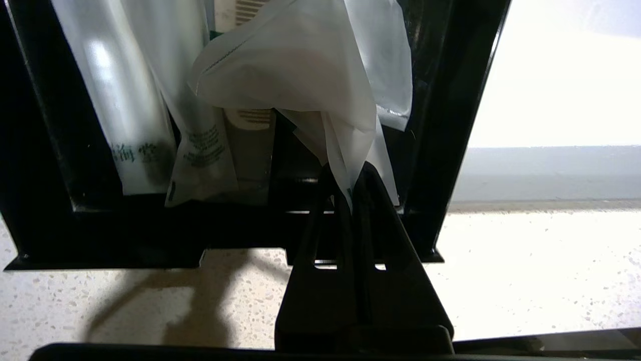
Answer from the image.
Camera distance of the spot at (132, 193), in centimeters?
approximately 16.8 centimeters
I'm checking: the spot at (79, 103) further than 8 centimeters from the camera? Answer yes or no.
yes
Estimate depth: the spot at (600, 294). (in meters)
approximately 0.280 meters
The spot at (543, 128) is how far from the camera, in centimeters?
approximately 34.8 centimeters
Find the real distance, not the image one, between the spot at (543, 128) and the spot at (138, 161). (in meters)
approximately 0.383 meters
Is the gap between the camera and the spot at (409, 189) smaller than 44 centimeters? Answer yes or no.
yes
